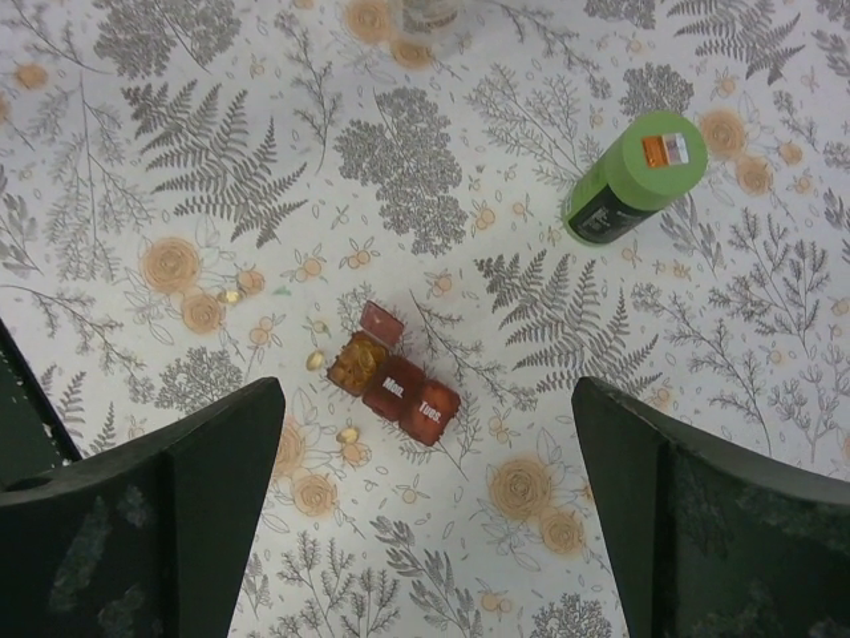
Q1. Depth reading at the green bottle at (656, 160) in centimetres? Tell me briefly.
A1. I'd say 28.4 cm.

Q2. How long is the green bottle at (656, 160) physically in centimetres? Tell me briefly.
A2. Somewhere around 10.7 cm.

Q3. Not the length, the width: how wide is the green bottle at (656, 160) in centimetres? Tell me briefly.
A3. 4.4 cm wide.

